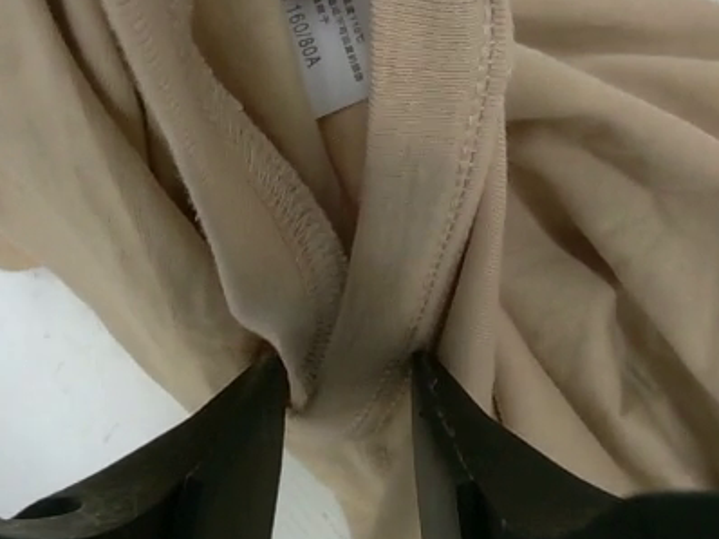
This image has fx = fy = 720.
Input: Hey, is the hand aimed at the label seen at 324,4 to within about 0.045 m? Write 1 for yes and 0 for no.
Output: 0
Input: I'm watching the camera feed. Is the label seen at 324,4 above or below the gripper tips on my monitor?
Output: Above.
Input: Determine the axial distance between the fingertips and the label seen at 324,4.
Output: Roughly 1.3 in.
